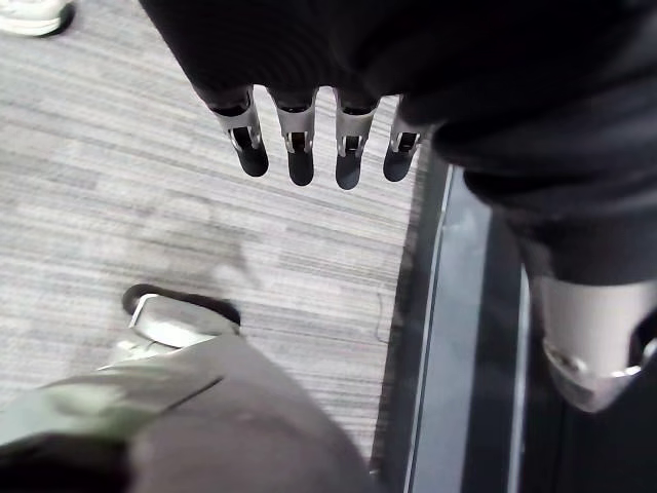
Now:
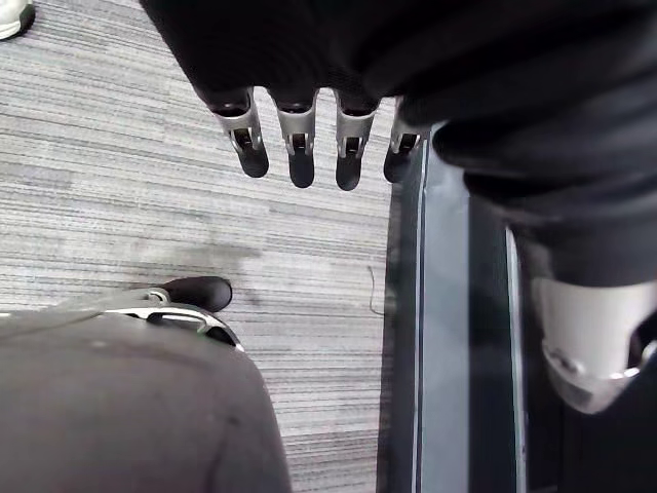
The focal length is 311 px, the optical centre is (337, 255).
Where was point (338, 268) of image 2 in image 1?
[347, 292]
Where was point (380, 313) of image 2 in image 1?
[385, 341]
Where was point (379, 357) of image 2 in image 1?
[379, 386]
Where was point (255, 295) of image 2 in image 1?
[263, 310]
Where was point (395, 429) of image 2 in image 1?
[388, 461]
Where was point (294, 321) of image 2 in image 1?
[298, 341]
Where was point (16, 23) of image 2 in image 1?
[56, 20]
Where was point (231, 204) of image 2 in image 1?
[249, 219]
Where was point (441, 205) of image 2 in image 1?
[458, 243]
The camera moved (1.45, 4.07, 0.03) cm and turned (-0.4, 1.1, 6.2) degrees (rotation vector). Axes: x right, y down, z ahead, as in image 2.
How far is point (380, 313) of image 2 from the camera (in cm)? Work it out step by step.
Match in image 1: (385, 341)
Lens distortion: small
With the camera's turn undone = (385, 341) rotated by (0.4, -1.1, -6.2) degrees = (388, 333)
Parallax in y = 333 - 313 = 20 px
Pixels from centre = 333 - 255 = 78 px
Depth = (focal length * move down - pixels from centre * move ahead) / parallax = (311 * 4.07 - 78 * 0.03) / 20 = (1265.77 - 2.34) / 20 = 1263.43 / 20 = 63.2 cm
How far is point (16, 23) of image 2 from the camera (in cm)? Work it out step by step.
Match in image 1: (56, 20)
Lens distortion: too large to triangulate
Depth: about 48.5 cm
